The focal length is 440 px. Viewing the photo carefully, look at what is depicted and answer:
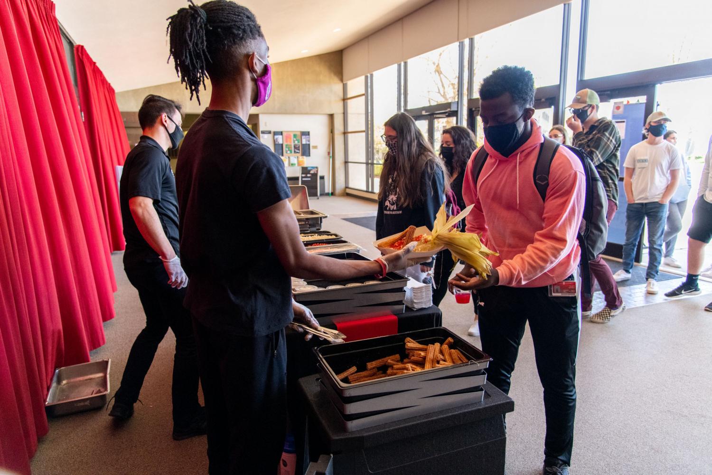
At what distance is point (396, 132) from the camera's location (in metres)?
2.87

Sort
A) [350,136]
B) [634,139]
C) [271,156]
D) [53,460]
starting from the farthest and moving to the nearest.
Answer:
[350,136]
[634,139]
[53,460]
[271,156]

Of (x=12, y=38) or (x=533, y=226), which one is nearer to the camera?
(x=533, y=226)

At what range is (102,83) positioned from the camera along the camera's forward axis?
7.20m

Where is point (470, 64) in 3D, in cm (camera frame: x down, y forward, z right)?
(-322, 816, 214)

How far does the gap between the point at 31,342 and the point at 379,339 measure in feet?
5.94

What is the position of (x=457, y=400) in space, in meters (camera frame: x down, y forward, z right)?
(0.49, 1.33, 0.31)

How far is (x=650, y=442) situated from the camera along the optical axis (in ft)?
7.22

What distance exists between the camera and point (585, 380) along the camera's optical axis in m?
2.79

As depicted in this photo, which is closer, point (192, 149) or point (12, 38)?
point (192, 149)

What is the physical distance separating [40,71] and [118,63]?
4803 mm

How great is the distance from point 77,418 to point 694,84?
6.48 m

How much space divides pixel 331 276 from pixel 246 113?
1.76ft

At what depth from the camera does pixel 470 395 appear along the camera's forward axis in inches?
52.7

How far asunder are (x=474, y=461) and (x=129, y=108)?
12.6 metres

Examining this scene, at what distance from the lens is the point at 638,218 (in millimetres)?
4840

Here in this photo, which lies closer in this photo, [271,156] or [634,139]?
[271,156]

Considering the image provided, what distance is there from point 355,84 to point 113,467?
12.6 metres

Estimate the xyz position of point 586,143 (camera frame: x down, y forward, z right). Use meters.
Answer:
(-0.80, 3.70, 1.95)

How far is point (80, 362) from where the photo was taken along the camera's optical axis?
9.75ft

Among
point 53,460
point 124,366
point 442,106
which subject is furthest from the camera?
point 442,106

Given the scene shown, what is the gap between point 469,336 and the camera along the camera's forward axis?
3.53m

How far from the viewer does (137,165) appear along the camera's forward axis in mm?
2197
